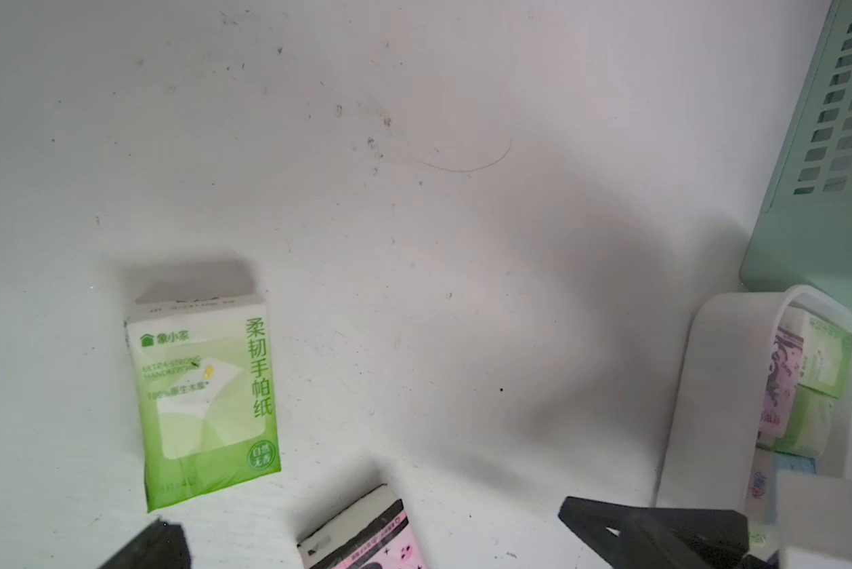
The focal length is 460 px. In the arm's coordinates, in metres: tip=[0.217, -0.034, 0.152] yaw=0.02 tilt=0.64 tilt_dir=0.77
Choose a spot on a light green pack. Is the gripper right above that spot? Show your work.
Light green pack: pixel (205, 401)
Going straight down, the gripper lands at: (275, 393)
Gap right in the image ~ -0.028 m
Gap up in the image ~ 0.002 m
Image right, in the arm's axes = (cos(yaw), sin(yaw)) = (cos(0.02), sin(0.02)) = (1.000, 0.020)
Image up, in the arm's axes = (-sin(yaw), cos(yaw)) = (-0.020, 1.000)
Move = gap right * image right + gap up * image up = -0.028 * (1.000, 0.020) + 0.002 * (-0.020, 1.000) = (-0.028, 0.001) m
Target = tip + move = (0.217, -0.034) + (-0.028, 0.001) = (0.189, -0.033) m
Length of the move = sqrt((-0.028)**2 + 0.001**2) = 0.028 m
Lined up (within 0.02 m)? 0.028 >= 0.02, so no
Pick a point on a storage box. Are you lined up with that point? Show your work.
Storage box: pixel (699, 408)
Going straight down, the gripper lands at: (275, 393)
Gap right in the image ~ 0.323 m
Gap up in the image ~ -0.054 m
Image right, in the arm's axes = (cos(yaw), sin(yaw)) = (cos(0.02), sin(0.02)) = (1.000, 0.020)
Image up, in the arm's axes = (-sin(yaw), cos(yaw)) = (-0.020, 1.000)
Move = gap right * image right + gap up * image up = 0.323 * (1.000, 0.020) + (-0.054) * (-0.020, 1.000) = (0.324, -0.048) m
Target = tip + move = (0.217, -0.034) + (0.324, -0.048) = (0.541, -0.082) m
Length of the move = sqrt(0.324**2 + (-0.048)**2) = 0.328 m
Lined up (within 0.02 m)? 0.328 >= 0.02, so no
